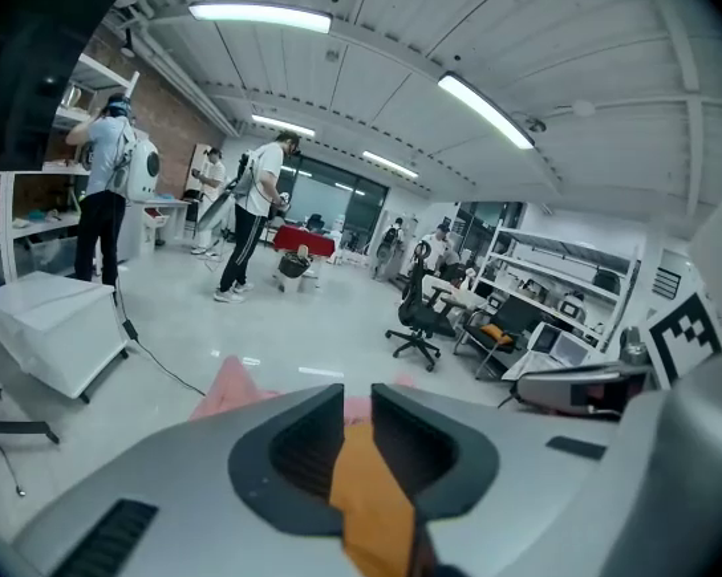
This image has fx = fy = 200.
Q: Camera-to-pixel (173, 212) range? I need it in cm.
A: 228 centimetres
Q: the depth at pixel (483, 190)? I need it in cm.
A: 361 centimetres
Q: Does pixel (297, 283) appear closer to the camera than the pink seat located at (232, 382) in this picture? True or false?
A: false
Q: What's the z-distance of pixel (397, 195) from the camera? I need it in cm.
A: 486 centimetres
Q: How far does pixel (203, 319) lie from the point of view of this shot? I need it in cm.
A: 136 centimetres
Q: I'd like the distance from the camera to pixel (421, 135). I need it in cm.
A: 272 centimetres
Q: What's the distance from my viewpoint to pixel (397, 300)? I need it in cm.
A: 381 centimetres
